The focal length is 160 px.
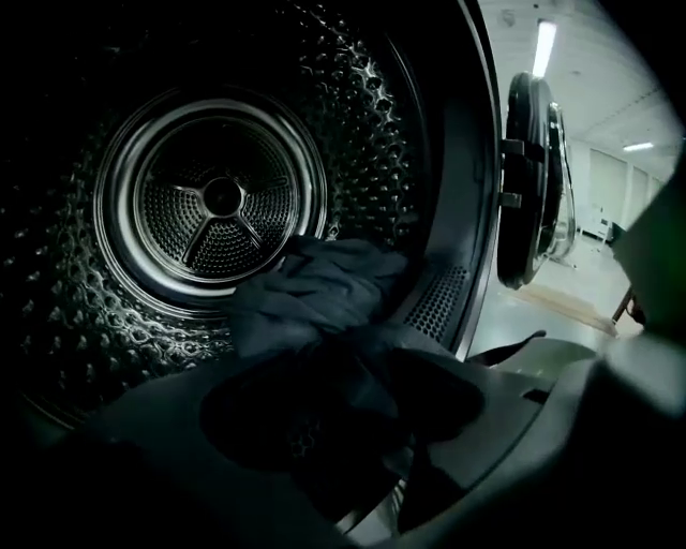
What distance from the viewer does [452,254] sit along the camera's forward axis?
0.184 meters

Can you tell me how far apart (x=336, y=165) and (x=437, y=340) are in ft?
1.572

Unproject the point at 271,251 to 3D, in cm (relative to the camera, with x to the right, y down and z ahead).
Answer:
(-20.8, -6.4, 44.3)

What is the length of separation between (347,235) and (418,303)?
340mm

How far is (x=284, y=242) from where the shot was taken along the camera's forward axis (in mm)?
463

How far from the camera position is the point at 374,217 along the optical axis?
15.13 inches

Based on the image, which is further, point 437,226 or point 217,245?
point 217,245

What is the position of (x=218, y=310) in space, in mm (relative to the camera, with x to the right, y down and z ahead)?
(-304, 89, 330)

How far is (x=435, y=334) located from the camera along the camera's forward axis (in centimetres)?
13.8

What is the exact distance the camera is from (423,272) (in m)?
0.184

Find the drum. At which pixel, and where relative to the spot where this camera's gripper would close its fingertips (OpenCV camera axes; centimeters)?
[220,198], offset (-30.1, -23.1, 19.9)

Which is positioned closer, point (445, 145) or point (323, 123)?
point (445, 145)

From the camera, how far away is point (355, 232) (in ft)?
1.425

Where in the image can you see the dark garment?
(323, 295)

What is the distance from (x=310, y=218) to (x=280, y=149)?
21.6cm

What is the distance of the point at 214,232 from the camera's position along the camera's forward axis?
0.324 m

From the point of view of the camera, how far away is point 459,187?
17.0cm

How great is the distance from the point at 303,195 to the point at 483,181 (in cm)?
43.4

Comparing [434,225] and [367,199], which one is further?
[367,199]
